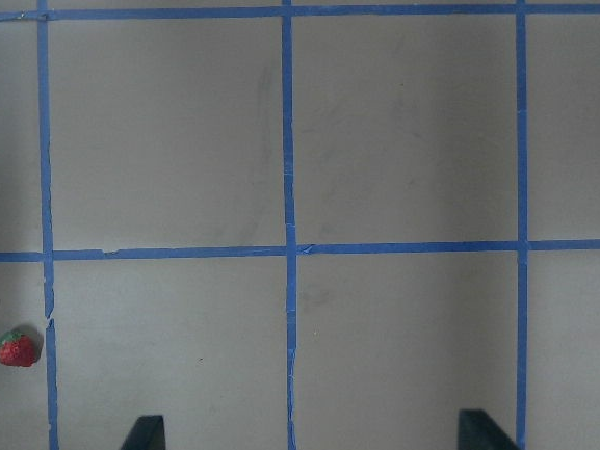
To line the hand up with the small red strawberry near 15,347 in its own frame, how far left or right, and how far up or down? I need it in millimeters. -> In the tool frame, pointing the fingers straight at the small red strawberry near 15,347 calls for a shift of 262 mm to the left and 66 mm down.
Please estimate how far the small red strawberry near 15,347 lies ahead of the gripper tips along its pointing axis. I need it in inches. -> Something like 11.6 in.
